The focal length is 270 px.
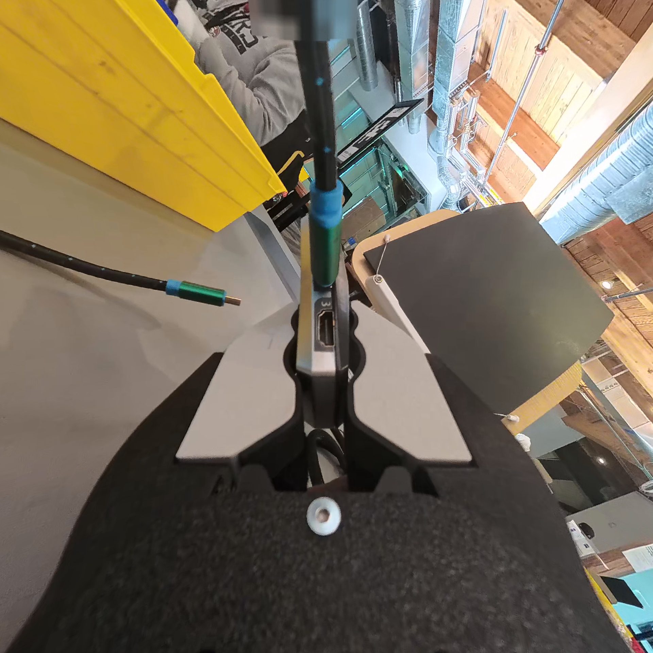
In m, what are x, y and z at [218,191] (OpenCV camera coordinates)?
(-0.113, -0.141, 0.287)

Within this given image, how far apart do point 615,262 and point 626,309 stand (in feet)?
4.474

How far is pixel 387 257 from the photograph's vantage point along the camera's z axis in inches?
16.10

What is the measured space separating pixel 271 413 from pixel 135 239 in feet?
0.693

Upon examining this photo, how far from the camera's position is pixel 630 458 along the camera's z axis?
4.859 meters

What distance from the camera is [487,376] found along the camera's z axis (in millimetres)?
367

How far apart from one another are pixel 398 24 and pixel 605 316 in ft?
15.785

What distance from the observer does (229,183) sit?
0.282 meters

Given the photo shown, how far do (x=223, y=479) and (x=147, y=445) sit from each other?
21mm

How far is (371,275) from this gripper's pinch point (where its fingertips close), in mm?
280

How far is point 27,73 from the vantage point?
0.154 meters

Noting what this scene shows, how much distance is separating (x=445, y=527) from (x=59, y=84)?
27.9cm

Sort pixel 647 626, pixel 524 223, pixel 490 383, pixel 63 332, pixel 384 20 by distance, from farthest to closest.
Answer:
pixel 384 20, pixel 647 626, pixel 524 223, pixel 490 383, pixel 63 332

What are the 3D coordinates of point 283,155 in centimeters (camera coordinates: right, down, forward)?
(-18.9, -75.4, 120.7)

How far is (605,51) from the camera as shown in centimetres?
223.5

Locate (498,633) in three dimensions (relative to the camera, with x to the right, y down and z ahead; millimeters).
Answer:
(24, 42, 38)

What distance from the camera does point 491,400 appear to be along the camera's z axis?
1.168 feet

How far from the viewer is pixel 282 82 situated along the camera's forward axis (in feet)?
2.891

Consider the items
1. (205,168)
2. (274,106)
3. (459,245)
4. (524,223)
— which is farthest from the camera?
(274,106)

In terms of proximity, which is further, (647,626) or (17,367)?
(647,626)

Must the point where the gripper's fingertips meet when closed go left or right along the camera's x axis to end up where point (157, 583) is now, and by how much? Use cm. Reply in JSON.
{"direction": "left", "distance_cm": 2.5}

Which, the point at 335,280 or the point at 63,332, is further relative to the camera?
the point at 63,332

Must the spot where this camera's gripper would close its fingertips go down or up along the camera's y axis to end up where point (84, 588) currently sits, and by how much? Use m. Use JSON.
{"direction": "down", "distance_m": 0.052}

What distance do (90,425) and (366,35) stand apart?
254.89 inches

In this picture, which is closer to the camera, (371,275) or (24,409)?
(24,409)

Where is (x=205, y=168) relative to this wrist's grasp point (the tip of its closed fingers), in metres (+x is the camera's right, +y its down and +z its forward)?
(-0.112, -0.137, 0.112)

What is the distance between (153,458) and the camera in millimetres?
62
